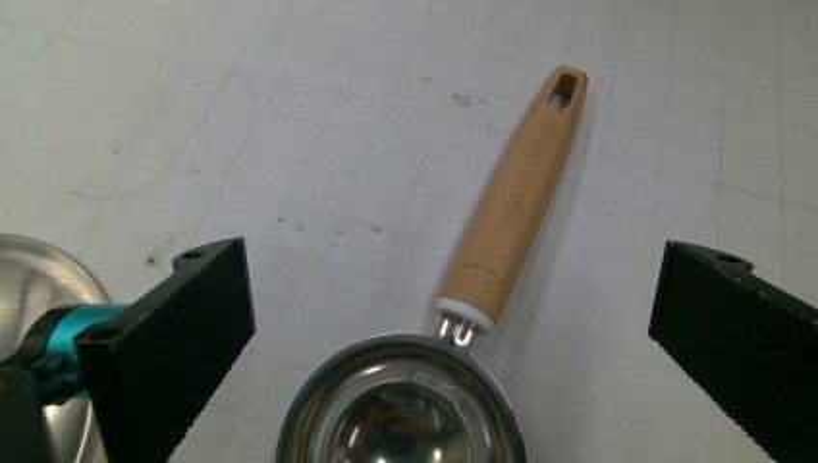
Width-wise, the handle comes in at 2.2 cm.
